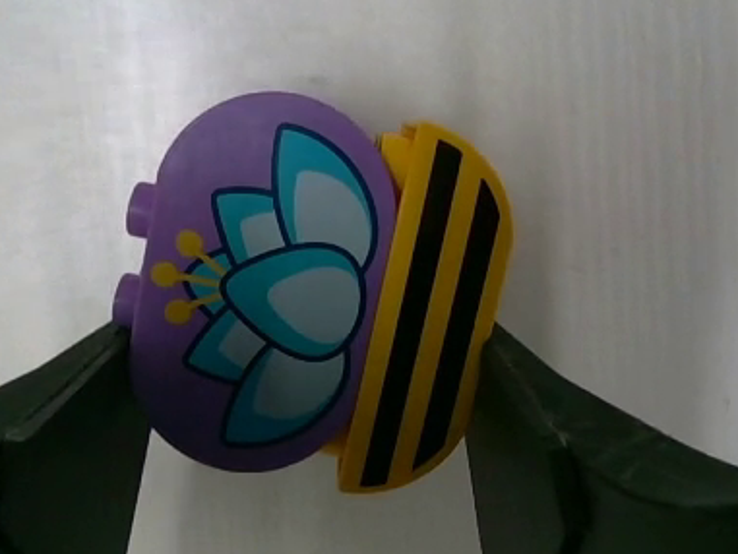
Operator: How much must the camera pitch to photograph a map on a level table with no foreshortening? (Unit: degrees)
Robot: approximately 10°
